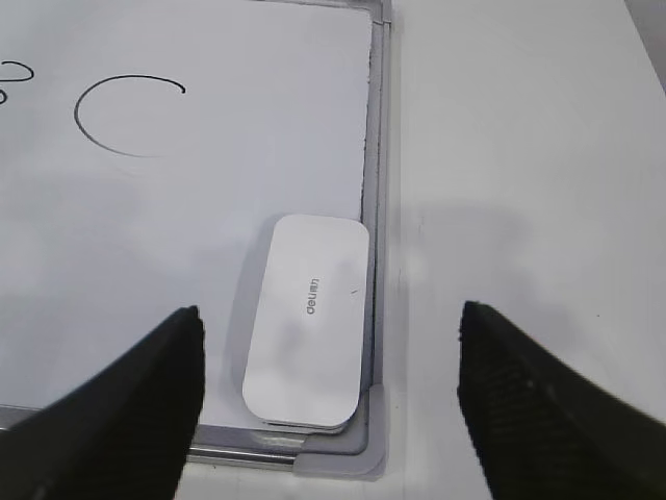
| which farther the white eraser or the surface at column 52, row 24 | surface at column 52, row 24 |
